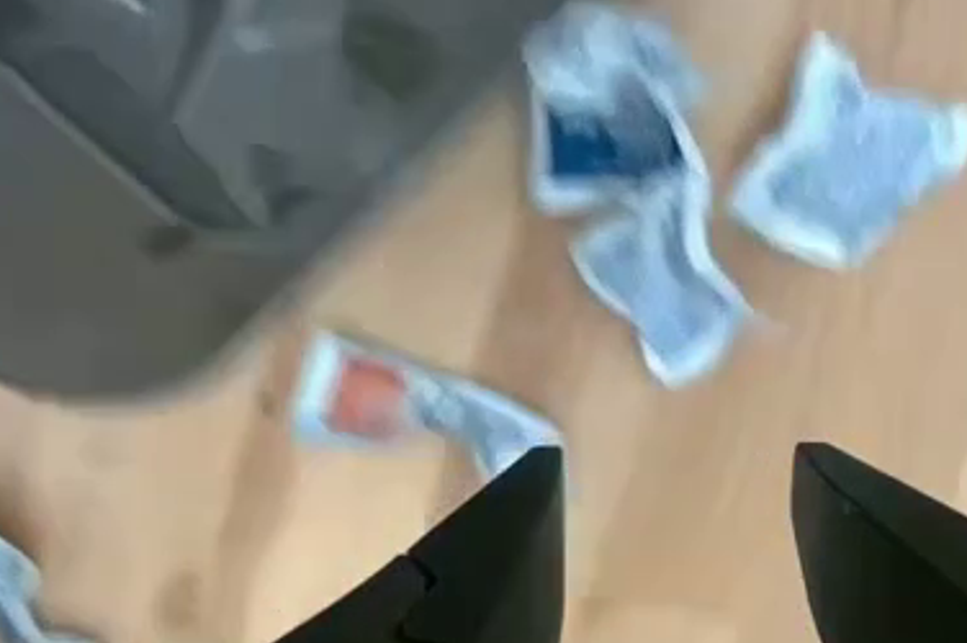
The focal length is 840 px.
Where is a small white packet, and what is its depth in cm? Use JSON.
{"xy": [873, 147], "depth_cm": 20.0}
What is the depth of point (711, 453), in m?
0.219
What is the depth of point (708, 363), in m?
0.212
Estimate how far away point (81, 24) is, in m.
0.172
